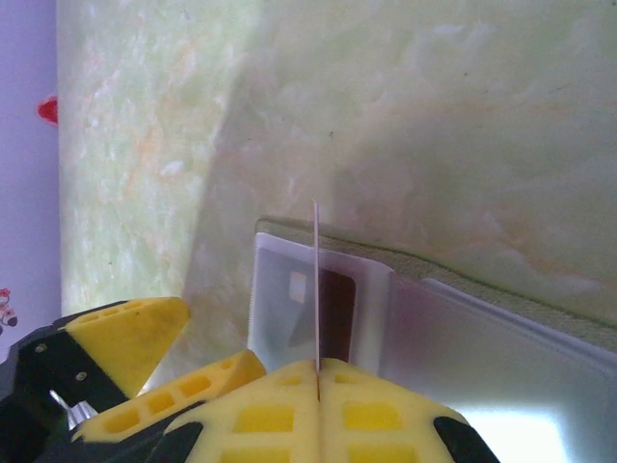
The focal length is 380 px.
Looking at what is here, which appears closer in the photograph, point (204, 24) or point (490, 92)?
point (490, 92)

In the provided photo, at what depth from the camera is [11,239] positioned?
498mm

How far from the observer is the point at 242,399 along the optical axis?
71 mm

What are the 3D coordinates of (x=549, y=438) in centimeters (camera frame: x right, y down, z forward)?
(6.1, 5.3, 9.5)

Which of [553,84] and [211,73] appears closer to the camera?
[553,84]

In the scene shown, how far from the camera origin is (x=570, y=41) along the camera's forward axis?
87 millimetres

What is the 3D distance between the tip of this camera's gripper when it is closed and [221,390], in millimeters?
48

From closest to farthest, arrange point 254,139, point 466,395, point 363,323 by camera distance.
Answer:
point 466,395 < point 363,323 < point 254,139

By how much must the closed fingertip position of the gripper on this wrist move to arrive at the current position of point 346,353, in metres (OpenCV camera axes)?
(0.012, 0.009, 0.048)

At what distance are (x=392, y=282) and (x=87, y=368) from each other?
0.573 feet

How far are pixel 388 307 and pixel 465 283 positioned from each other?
2.8cm

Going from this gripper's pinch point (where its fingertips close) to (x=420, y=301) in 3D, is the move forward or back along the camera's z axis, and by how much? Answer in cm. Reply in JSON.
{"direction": "forward", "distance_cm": 2.6}

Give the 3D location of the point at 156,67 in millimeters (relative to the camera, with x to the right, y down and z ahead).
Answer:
(-100, -107, 242)

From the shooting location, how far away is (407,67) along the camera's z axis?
0.117m

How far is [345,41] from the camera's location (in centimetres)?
13.4

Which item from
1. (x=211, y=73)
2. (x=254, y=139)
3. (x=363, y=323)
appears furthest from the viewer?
(x=211, y=73)

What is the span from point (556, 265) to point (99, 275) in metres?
0.369

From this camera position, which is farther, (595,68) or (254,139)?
(254,139)

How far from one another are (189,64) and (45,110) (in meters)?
0.405

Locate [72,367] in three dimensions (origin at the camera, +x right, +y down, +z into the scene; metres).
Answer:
(-0.126, 0.072, 0.196)

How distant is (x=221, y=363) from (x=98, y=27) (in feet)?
1.050

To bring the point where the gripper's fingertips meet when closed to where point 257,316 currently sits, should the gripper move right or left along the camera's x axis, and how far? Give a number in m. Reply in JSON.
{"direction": "left", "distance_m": 0.027}

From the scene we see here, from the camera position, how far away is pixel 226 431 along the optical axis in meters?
0.062

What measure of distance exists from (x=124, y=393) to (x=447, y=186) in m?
0.207

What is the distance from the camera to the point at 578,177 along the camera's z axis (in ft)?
0.287

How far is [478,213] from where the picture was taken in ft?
0.343

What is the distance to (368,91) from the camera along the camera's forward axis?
0.419ft
